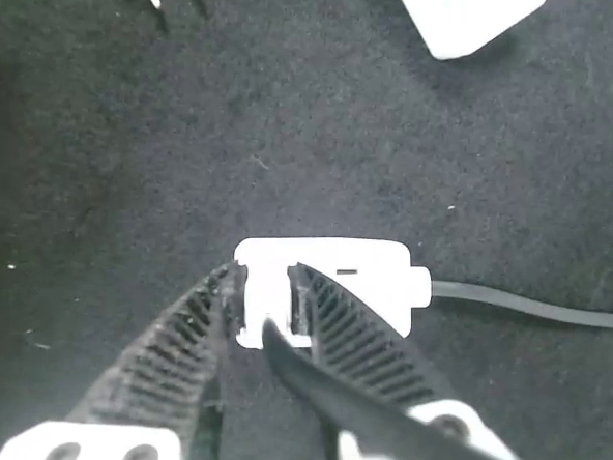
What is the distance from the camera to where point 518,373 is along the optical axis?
6.02 inches

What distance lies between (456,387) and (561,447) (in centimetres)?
4.2

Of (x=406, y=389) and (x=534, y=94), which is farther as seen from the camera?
(x=534, y=94)

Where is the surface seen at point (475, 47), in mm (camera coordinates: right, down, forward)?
(46, -49, 127)

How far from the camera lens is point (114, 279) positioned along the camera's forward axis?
142 mm

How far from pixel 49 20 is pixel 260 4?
61 millimetres

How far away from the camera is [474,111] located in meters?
0.143

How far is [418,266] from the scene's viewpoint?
0.147 m

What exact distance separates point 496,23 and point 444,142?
0.116 feet

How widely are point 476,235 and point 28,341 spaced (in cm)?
14.0

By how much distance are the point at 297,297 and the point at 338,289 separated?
0.036ft

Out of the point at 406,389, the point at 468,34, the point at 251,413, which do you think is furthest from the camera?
the point at 251,413

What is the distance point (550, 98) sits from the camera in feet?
0.473

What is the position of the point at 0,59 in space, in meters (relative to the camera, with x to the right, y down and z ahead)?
(-0.088, -0.049, 0.133)

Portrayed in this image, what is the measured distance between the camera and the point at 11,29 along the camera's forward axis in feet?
0.436

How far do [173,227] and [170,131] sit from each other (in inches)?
1.13

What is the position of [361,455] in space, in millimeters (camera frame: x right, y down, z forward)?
(8, 34, 72)

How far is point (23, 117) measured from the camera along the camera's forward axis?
0.135 metres

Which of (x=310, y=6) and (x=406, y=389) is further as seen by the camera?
(x=310, y=6)

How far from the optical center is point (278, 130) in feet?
0.460

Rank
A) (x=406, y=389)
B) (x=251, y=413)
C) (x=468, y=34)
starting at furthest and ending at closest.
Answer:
(x=251, y=413) > (x=468, y=34) > (x=406, y=389)

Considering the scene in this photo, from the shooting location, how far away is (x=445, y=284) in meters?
0.148

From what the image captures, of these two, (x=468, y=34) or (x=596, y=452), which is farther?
(x=596, y=452)
